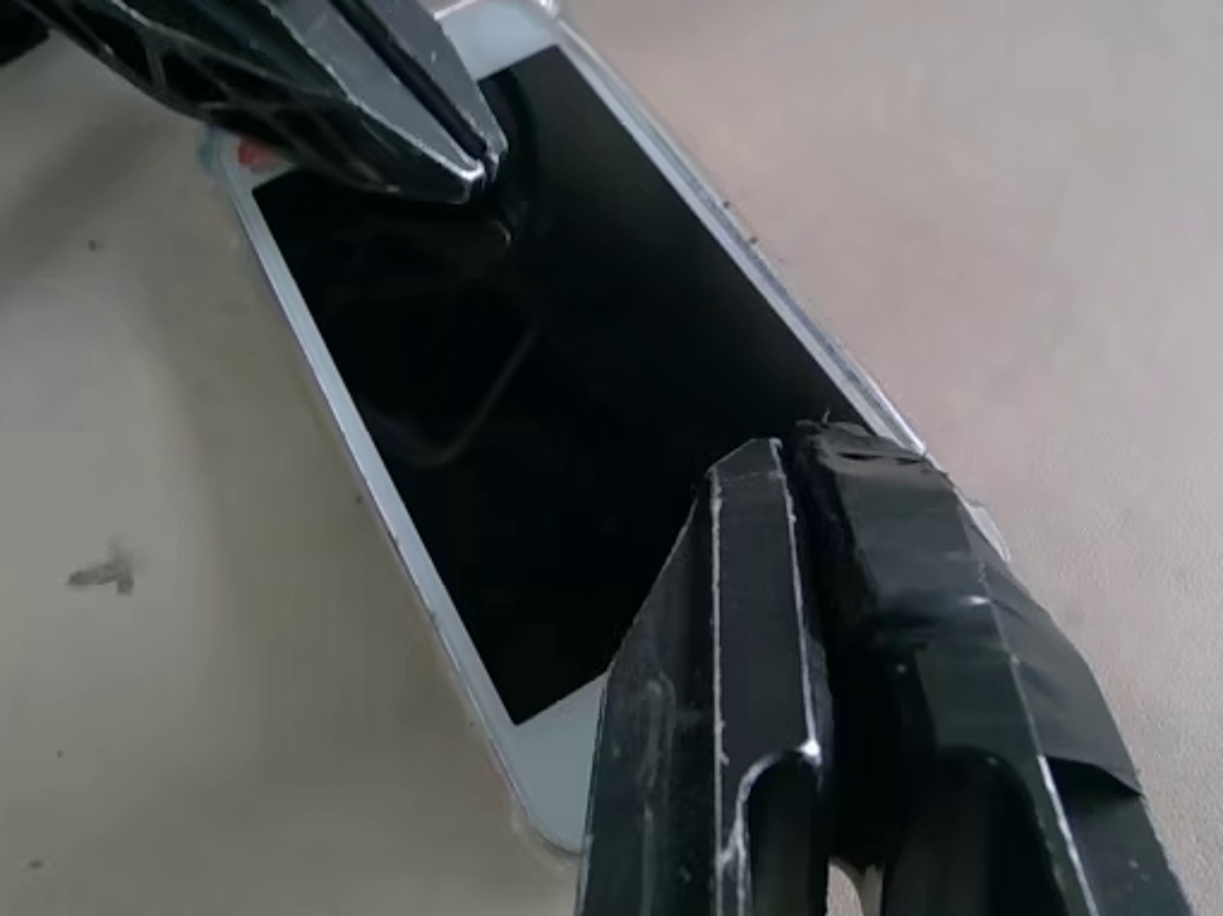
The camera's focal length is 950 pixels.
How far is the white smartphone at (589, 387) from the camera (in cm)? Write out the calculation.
Actual size ≈ 5.5 cm
Edges: (373, 504), (781, 285)
Apparent size = √((781 - 373)² + (504 - 285)²) = 463 px
Distance from the camera = focal length · actual size / apparent size = 950 · 5.5 / 463 = 11.3 cm
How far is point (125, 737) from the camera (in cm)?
10.3
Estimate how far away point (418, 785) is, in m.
0.097
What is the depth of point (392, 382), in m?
0.113
